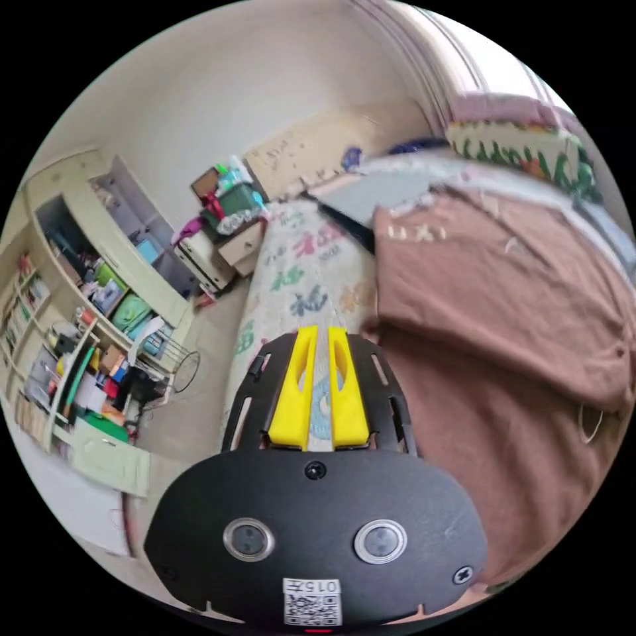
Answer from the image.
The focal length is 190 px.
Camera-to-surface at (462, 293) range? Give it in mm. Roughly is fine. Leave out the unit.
193
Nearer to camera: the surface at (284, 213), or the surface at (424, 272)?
surface at (424, 272)
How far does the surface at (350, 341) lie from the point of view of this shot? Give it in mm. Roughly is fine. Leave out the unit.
106
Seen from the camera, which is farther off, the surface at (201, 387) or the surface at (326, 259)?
surface at (201, 387)
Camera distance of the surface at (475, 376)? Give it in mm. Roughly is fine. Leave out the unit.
148
